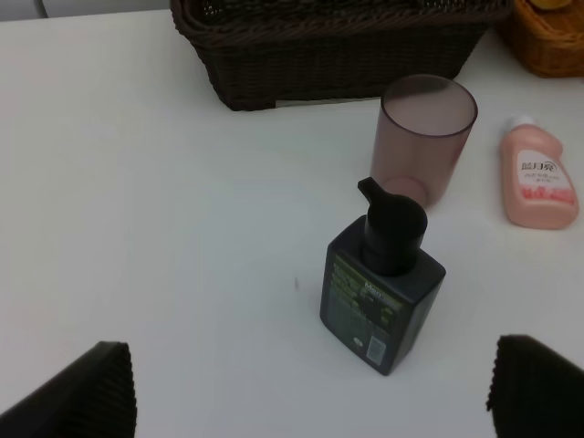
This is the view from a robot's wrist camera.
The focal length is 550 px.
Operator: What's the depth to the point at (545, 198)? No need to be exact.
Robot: It's roughly 46 centimeters from the lens.
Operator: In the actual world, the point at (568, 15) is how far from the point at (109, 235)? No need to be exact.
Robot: About 57 centimeters, straight-line.
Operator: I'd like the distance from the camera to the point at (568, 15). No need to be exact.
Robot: Looks like 65 centimeters.
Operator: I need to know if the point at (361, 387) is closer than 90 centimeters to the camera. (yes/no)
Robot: Yes
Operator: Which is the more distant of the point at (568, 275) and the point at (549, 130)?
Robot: the point at (549, 130)
